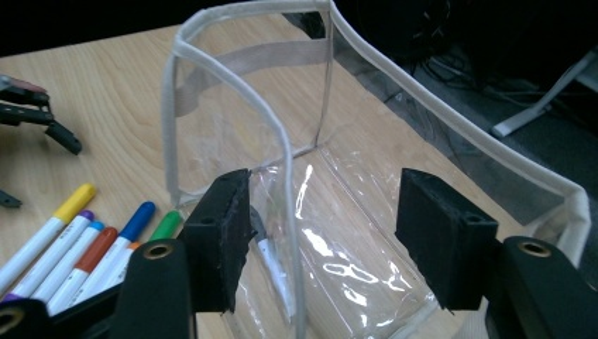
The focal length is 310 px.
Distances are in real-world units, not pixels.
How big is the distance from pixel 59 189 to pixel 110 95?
0.16m

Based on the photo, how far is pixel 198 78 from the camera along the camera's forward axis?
0.23 meters

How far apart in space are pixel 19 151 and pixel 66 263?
0.577ft

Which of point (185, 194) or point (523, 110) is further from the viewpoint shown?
point (523, 110)

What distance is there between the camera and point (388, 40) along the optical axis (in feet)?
5.43

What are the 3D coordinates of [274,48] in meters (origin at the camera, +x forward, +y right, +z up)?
(0.293, -0.022, 0.117)

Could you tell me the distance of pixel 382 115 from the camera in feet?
1.61

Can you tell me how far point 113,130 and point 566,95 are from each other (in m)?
2.14

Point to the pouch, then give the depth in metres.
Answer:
[272, 271], 0.318 metres

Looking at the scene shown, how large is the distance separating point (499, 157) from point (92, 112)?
1.521 ft

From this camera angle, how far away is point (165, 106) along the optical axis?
0.22 m

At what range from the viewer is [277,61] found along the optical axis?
0.30m

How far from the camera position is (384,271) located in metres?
0.34

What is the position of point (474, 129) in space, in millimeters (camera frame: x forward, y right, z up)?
(175, 101, 24)

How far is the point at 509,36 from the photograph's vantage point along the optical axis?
1520 mm

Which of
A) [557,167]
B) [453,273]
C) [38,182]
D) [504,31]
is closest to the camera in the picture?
[453,273]

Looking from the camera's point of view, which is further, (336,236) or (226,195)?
(336,236)

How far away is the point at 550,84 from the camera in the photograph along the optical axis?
1.70 meters
